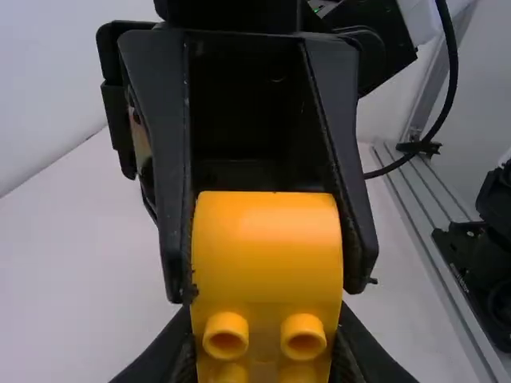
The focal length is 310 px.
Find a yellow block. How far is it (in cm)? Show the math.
Position in the image: (267, 249)
Edge pixels: (197, 287), (342, 287)
Apparent size = 342 - 197 = 145 px
Physical size ≈ 3.0 cm
Depth = focal length · physical size / apparent size = 310 · 3.0 / 145 = 6.4 cm
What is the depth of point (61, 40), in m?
0.58
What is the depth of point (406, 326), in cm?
38.7
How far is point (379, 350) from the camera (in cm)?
6.0
